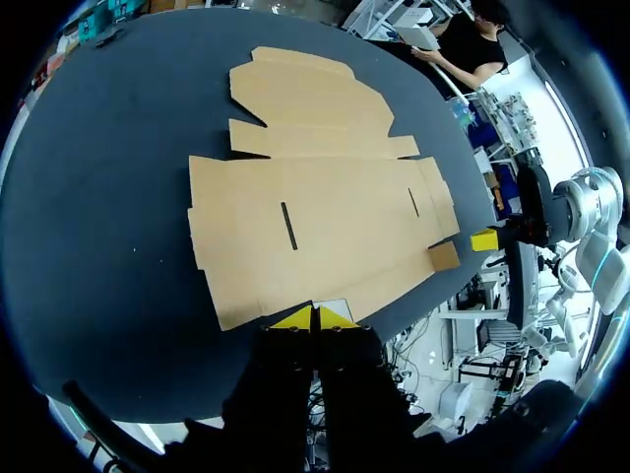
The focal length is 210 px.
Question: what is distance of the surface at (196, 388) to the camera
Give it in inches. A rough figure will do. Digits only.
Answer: 4

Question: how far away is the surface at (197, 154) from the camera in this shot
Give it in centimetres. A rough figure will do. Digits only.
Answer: 16

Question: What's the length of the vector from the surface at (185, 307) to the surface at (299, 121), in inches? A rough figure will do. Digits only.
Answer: 9

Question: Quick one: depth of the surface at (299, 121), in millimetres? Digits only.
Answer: 214

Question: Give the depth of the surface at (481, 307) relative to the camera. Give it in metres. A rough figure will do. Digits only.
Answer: 1.22

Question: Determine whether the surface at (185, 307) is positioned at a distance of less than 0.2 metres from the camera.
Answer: yes

